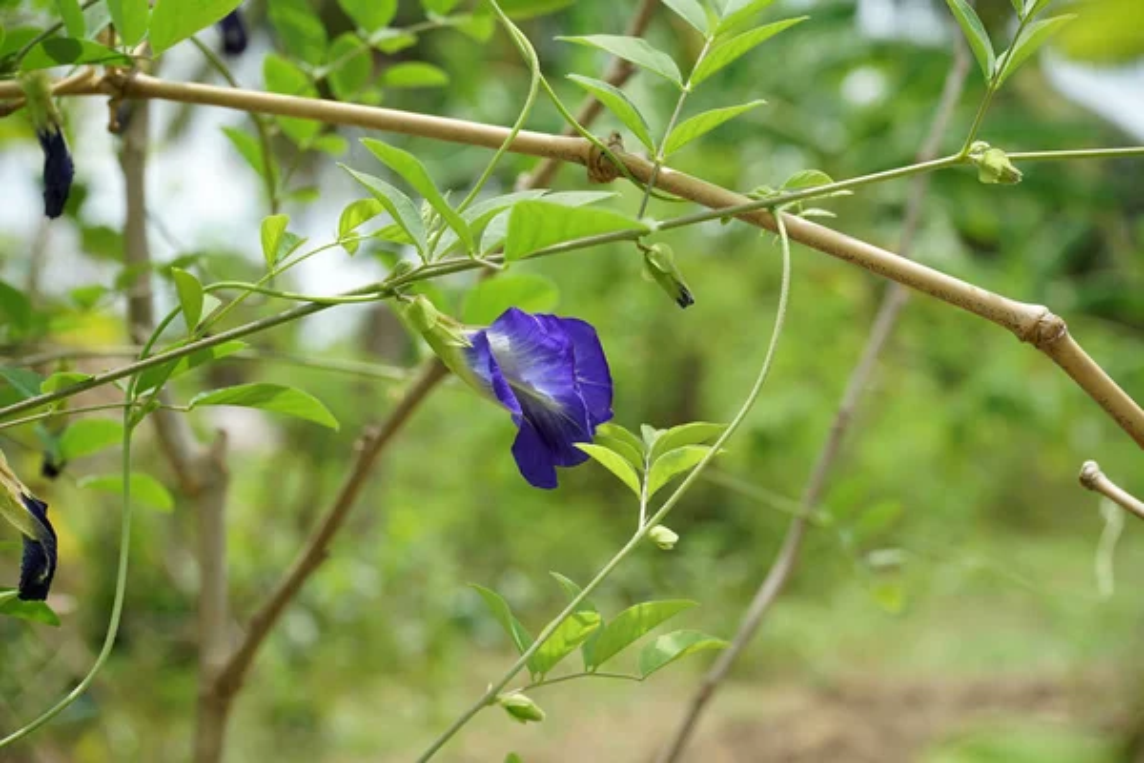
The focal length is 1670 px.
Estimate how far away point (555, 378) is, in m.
0.356
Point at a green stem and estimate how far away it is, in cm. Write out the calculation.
Position in the image: (670, 128)
Endpoints: (637, 216), (708, 37)
Size in the image = √((708 − 637)² + (216 − 37)²) = 193 px
Real size ≈ 4.1 cm
Distance from the camera = focal length × real size ÷ size in the image = 1670 × 4.1 ÷ 193 = 35.5 cm
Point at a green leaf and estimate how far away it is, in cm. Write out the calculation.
Position in the image: (269, 401)
Endpoints: (195, 395), (332, 414)
Size in the image = √((332 − 195)² + (414 − 395)²) = 138 px
Real size ≈ 3.2 cm
Distance from the camera = focal length × real size ÷ size in the image = 1670 × 3.2 ÷ 138 = 38.7 cm
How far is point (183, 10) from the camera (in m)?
0.377
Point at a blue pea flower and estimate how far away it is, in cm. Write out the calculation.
Position in the image: (531, 380)
Endpoints: (416, 298), (593, 433)
Size in the image = √((593 − 416)² + (433 − 298)²) = 223 px
Real size ≈ 4.8 cm
Distance from the camera = focal length × real size ÷ size in the image = 1670 × 4.8 ÷ 223 = 35.9 cm
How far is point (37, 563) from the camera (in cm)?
36.4
